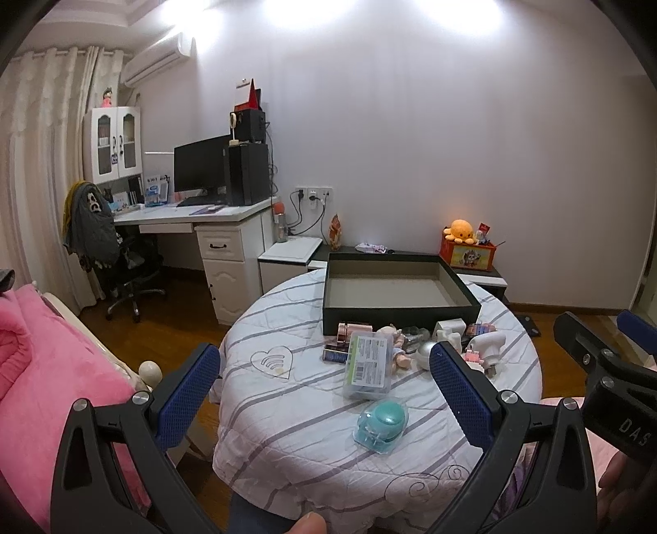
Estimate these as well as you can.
Comparing point x=182, y=235 with the office chair at x=123, y=267, the object at greater depth is point x=182, y=235.
Measured from the camera, the small doll at x=396, y=341 is 0.35 m away.
Point x=527, y=233 has a depth from the camera of 1.33 m.
From where the picture was taken, the shallow black box at x=390, y=321 is about 0.39 m away.
Taking depth into account, the small doll at x=396, y=341 and the office chair at x=123, y=267 are 1.88 m apart.
The vector from point x=191, y=131 to the shallow black box at x=390, y=321 has a length of 2.04 m.
From the viewpoint of this photo, point x=108, y=233 is 1.15 m away.
The picture puts the white desk at x=193, y=218 at a depth of 1.25 m.
